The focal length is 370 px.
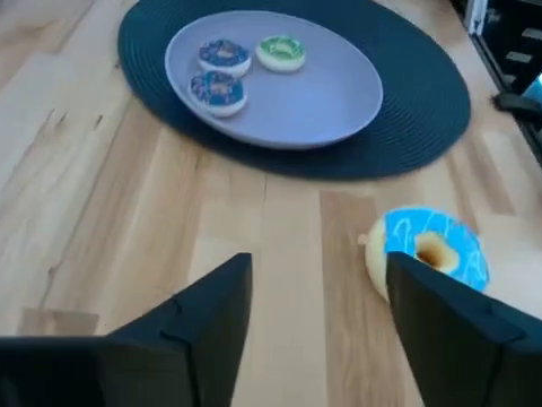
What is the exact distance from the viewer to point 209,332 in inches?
2.63

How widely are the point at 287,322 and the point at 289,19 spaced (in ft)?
1.047

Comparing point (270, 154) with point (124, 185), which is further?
point (270, 154)

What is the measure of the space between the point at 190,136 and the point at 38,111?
0.394ft

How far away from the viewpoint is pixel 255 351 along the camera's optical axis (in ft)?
0.689

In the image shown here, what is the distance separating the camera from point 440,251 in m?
0.243

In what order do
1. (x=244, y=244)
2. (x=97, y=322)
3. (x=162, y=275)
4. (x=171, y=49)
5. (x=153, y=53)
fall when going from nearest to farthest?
(x=97, y=322)
(x=162, y=275)
(x=244, y=244)
(x=171, y=49)
(x=153, y=53)

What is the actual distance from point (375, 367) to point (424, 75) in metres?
0.341

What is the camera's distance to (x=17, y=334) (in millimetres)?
198

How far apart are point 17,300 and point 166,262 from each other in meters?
0.081

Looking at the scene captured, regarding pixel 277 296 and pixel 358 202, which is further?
pixel 358 202

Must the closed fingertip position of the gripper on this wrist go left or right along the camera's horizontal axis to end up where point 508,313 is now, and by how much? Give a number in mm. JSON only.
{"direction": "right", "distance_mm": 28}

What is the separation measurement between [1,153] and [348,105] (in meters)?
0.280

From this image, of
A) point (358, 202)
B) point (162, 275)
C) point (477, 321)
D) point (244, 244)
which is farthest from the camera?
point (358, 202)

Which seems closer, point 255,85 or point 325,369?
point 325,369

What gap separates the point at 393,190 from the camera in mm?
305

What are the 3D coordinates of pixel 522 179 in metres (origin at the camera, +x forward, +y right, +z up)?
(0.338, 0.242, 0.023)

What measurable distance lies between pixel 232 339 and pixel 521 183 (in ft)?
1.169

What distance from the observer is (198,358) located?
0.062m

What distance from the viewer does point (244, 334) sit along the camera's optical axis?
3.74 inches

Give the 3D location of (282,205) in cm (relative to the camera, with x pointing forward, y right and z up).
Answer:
(27.7, 0.9, -0.1)

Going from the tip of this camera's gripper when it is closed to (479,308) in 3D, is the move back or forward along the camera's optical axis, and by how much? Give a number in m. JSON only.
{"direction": "back", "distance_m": 0.041}

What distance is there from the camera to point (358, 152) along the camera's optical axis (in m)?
0.321

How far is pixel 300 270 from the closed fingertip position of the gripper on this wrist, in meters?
0.140

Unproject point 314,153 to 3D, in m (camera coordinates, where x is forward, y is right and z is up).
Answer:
(0.312, 0.037, 0.043)

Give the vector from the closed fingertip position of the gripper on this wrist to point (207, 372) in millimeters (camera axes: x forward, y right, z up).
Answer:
(-42, -27, -11)

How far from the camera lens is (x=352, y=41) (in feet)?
1.442
